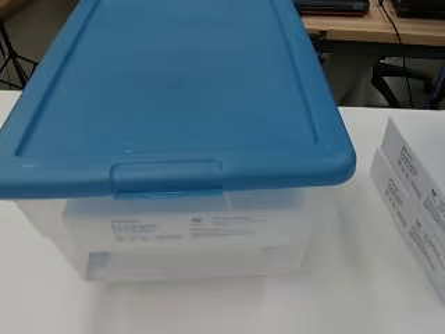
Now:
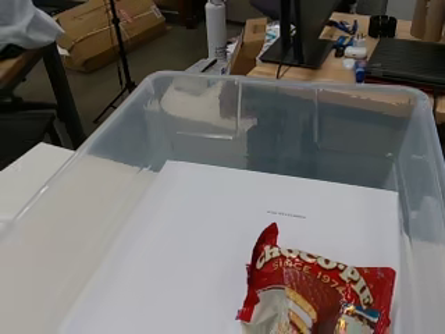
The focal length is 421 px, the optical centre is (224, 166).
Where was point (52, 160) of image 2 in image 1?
out of view
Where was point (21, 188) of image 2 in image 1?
out of view
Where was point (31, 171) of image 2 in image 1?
out of view
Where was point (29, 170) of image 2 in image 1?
out of view
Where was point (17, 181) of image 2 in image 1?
out of view
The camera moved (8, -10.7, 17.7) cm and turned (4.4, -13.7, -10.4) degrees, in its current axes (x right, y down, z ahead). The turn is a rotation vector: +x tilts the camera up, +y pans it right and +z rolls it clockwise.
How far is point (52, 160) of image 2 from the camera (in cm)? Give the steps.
Same point in image 1: out of view, so can't triangulate
Depth by eye ≈ 70.3 cm
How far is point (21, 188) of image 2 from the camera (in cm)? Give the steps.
Same point in image 1: out of view, so can't triangulate
Depth by eye ≈ 64.9 cm
